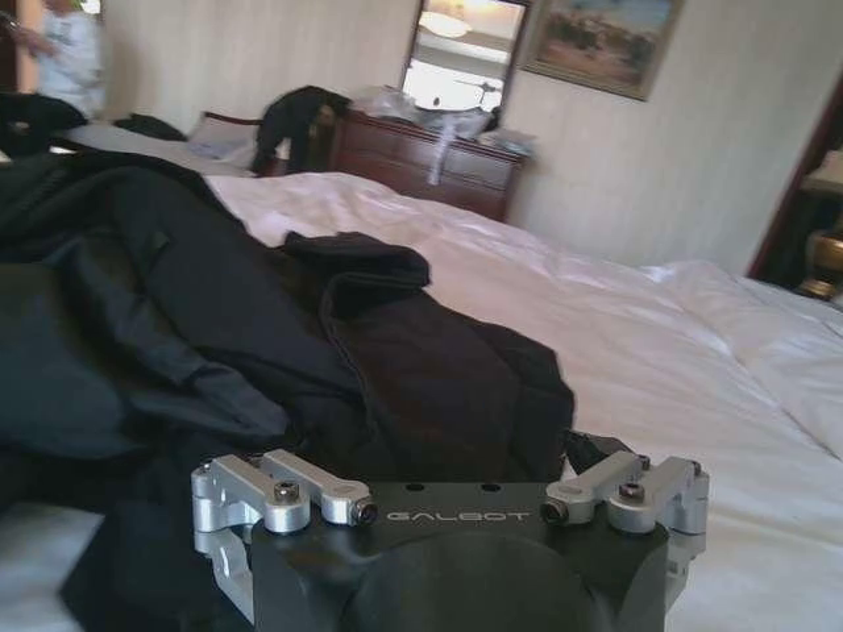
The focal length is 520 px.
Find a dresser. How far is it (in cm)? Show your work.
Pixel: (387, 152)
Endpoints: (335, 139), (514, 189)
Span in the image = sqrt((514 - 335)^2 + (189 - 139)^2) = 186 px
Actual span: about 114.9 cm
Depth = focal length * actual span / span in the image = 520 * 114.9 / 186 = 321.2 cm
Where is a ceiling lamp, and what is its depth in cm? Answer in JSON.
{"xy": [443, 25], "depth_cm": 326.3}
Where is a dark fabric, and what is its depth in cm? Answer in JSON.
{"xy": [287, 119], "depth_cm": 287.4}
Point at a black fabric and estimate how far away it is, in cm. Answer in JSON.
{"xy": [148, 125], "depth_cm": 370.6}
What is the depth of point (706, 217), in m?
3.238
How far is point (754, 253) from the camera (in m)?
3.224
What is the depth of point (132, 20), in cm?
373.6
